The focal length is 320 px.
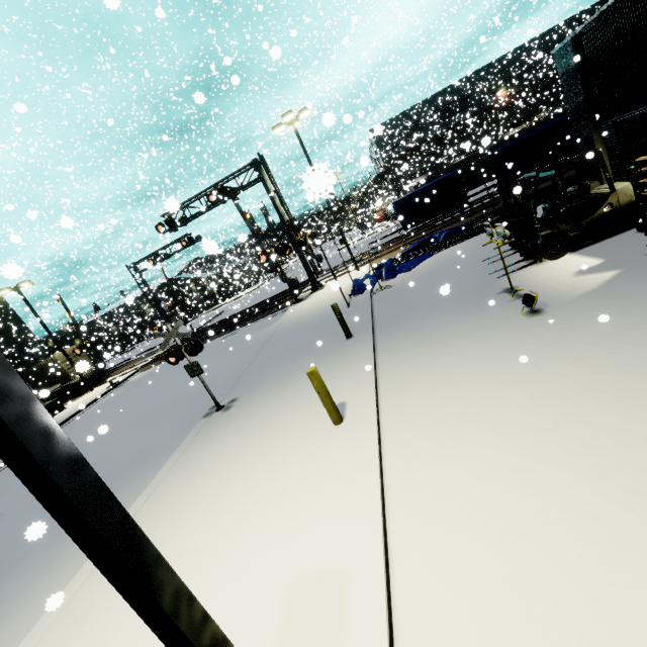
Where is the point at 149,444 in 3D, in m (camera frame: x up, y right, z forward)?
(-3.83, -5.53, 10.25)

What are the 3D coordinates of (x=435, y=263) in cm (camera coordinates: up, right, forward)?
(268, 497, 1439)

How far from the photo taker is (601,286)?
6.43 metres

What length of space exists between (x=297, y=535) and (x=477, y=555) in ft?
6.83

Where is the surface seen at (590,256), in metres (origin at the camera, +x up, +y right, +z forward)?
(1.64, 6.52, 7.89)

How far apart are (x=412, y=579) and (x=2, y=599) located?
8.09 meters

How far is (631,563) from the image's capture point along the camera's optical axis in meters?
2.53

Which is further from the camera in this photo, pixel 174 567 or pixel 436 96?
pixel 436 96

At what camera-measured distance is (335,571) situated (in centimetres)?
339

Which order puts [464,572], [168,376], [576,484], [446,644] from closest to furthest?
[446,644] → [464,572] → [576,484] → [168,376]

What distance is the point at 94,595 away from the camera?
4703mm

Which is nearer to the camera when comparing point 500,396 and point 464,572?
point 464,572

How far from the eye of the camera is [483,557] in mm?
3025

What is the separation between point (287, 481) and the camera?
5.07 meters

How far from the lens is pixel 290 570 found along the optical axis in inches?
143

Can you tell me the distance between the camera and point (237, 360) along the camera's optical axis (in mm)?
15156

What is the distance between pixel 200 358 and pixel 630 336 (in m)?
19.5

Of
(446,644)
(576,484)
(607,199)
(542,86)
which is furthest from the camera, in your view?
(542,86)

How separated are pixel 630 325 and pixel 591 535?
3754mm

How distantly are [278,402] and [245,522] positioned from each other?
11.2 ft

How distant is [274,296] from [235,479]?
2566cm

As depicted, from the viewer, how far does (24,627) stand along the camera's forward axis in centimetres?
518

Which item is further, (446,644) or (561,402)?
(561,402)
